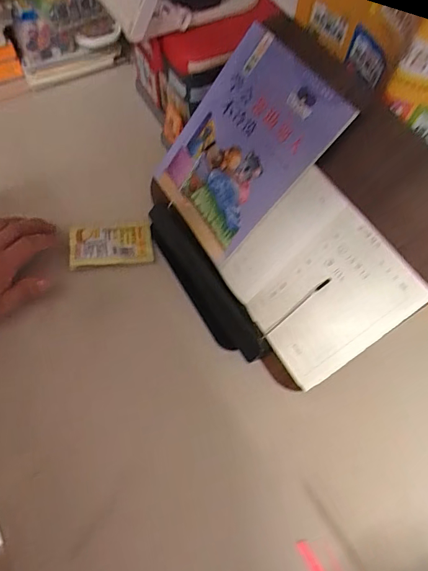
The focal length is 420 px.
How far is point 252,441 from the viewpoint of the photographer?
1.287 ft

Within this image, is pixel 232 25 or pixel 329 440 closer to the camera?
pixel 329 440

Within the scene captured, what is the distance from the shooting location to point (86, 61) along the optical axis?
60.6 cm

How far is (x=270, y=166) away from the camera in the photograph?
39.5 centimetres

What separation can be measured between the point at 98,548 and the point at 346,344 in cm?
26.8

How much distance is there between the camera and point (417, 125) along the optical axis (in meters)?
0.354

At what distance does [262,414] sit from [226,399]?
3.7 cm

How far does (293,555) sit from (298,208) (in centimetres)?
29.9

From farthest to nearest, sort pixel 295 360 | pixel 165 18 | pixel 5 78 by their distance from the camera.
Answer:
pixel 5 78 > pixel 165 18 > pixel 295 360

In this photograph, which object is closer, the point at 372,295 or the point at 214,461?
the point at 372,295

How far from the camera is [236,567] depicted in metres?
0.349

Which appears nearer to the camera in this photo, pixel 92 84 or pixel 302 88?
pixel 302 88

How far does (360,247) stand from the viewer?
1.158 feet

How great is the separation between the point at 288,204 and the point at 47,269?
26.2 cm

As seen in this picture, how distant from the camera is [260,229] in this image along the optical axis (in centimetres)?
40.2

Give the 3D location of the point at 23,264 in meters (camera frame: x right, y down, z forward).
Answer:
(-0.197, -0.021, 0.433)

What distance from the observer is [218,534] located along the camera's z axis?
1.179ft

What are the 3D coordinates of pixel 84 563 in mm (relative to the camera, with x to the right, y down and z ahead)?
(-105, 226, 339)

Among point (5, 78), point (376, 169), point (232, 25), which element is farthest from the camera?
point (5, 78)

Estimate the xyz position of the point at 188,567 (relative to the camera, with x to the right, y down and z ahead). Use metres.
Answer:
(-0.021, 0.234, 0.348)

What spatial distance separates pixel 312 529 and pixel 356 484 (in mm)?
57

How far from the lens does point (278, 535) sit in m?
0.361

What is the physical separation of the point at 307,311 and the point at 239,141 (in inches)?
7.14
